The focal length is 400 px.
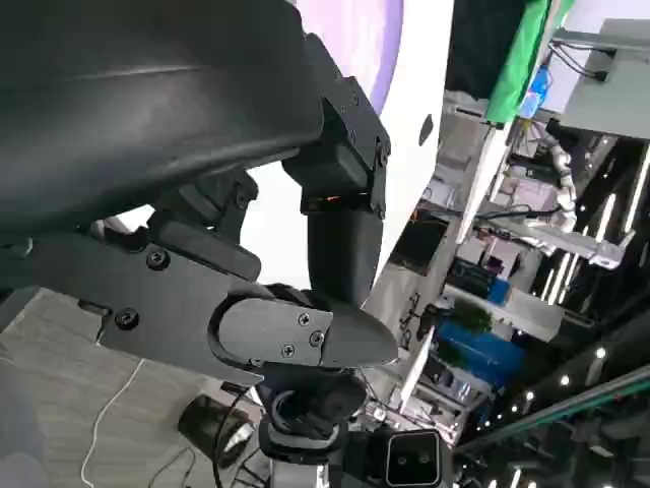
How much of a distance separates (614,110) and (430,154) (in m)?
0.781

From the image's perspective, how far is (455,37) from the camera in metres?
0.869

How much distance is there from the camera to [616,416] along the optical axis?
305.1 cm

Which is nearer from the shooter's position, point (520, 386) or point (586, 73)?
point (586, 73)

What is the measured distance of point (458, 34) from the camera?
2.817 ft

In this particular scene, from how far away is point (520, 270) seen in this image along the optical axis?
4.423 metres

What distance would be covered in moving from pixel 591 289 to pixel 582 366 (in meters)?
0.819

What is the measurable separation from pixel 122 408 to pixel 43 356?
16.69 inches

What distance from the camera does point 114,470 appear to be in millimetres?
1431

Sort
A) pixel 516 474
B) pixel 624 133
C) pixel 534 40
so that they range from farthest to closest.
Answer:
1. pixel 516 474
2. pixel 624 133
3. pixel 534 40

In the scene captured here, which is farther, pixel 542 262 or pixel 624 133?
pixel 542 262

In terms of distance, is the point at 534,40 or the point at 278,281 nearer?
the point at 278,281

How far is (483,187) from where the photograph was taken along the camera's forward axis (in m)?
1.438

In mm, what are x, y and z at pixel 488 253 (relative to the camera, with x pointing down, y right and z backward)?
(94, 1801, -4570)

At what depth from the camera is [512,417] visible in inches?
164.56

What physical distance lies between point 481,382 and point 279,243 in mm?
4680

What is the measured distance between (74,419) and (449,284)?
4.107m

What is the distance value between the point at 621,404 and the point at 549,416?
67.4 cm

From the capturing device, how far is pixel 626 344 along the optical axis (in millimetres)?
3200

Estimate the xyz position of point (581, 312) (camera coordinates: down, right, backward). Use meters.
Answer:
(0.675, 2.514, -3.971)

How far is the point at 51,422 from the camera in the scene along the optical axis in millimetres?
1114

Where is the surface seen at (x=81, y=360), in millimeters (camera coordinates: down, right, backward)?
(329, -709, -1129)

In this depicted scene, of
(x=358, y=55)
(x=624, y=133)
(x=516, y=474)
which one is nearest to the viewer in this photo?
(x=358, y=55)
